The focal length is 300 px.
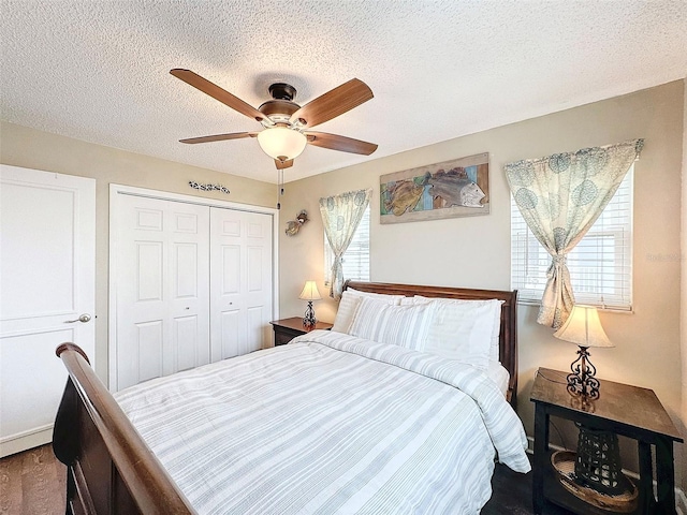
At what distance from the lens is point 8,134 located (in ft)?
7.47

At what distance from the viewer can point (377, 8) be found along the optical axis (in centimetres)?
127

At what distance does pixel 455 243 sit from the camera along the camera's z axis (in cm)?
256

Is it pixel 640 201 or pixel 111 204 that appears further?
pixel 111 204

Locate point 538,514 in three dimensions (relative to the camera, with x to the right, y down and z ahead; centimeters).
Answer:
(108, 142, 167)

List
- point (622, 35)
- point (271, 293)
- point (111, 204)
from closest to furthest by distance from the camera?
point (622, 35), point (111, 204), point (271, 293)

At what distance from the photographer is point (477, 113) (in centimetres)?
218

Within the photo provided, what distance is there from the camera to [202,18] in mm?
1319

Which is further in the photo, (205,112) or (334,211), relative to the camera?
(334,211)

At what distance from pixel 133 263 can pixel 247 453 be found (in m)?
2.64

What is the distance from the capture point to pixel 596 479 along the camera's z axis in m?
1.66

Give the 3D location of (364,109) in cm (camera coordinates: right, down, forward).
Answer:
(15, -104, 212)

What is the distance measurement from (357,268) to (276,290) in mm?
1416

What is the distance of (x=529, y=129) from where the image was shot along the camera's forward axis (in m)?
2.21

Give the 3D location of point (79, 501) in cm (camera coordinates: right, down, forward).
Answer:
(-115, 107, 132)

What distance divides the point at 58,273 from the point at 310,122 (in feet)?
7.73

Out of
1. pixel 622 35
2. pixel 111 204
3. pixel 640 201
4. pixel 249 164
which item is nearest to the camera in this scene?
pixel 622 35

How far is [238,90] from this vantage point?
1.86 meters

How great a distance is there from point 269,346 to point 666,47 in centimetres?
429

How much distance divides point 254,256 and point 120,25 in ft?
9.12

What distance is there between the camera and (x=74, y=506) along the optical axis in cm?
136

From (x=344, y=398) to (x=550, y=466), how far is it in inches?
58.4

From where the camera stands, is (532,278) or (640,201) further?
(532,278)
